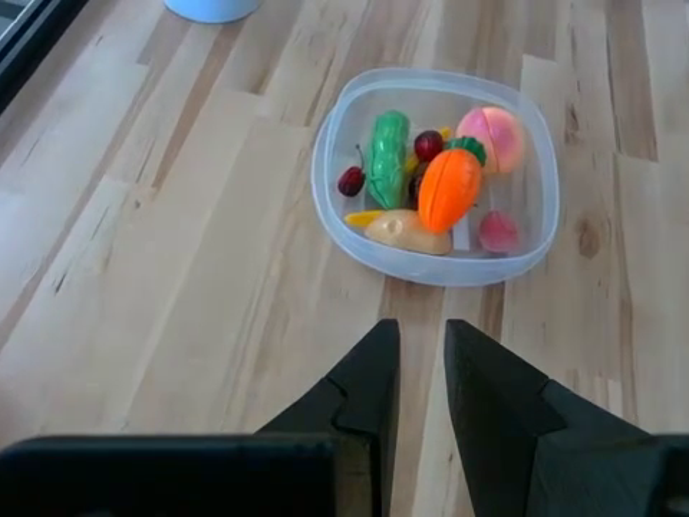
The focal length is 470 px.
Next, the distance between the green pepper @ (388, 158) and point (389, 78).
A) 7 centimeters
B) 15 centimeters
A
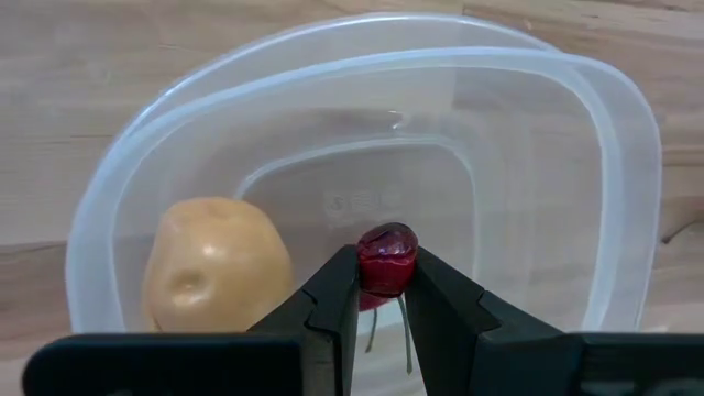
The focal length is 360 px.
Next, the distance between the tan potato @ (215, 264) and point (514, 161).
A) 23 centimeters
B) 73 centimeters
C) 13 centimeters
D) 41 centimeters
C
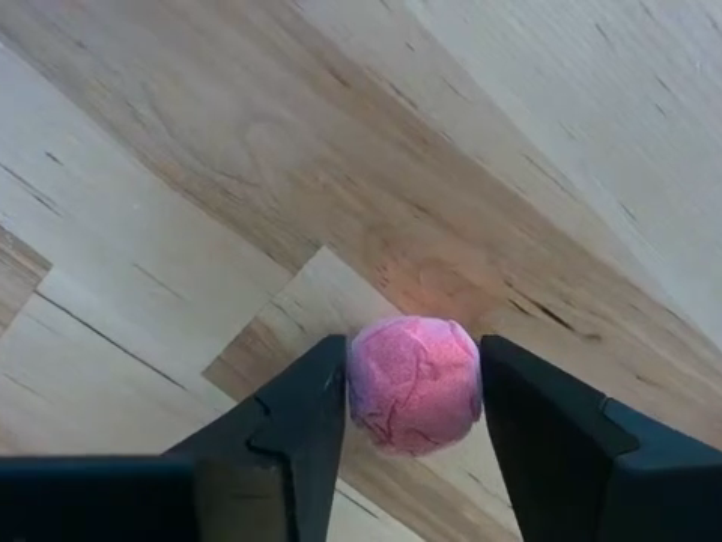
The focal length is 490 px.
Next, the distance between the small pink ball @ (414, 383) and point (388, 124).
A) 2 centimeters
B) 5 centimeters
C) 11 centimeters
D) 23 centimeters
B
